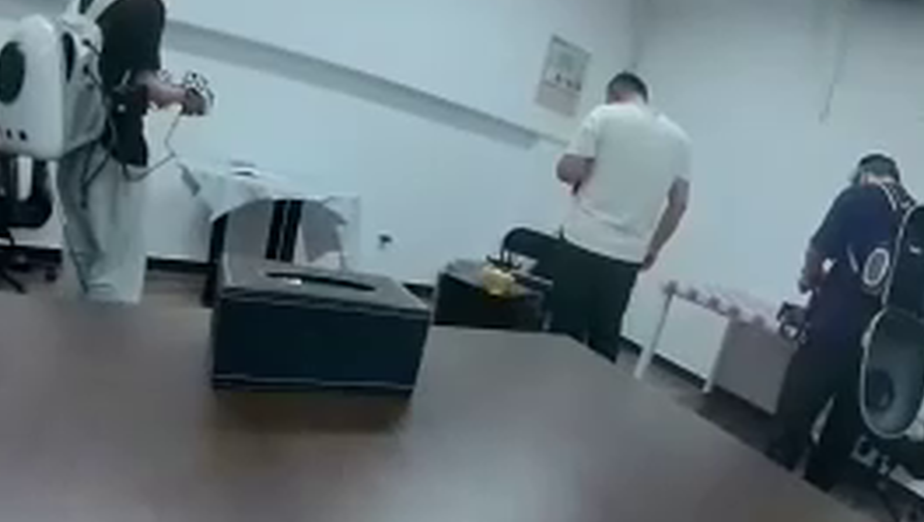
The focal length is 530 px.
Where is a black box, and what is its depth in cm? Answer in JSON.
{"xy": [285, 324], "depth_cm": 47.6}
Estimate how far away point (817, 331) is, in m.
1.66
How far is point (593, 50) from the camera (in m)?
3.41
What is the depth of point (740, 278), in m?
2.93
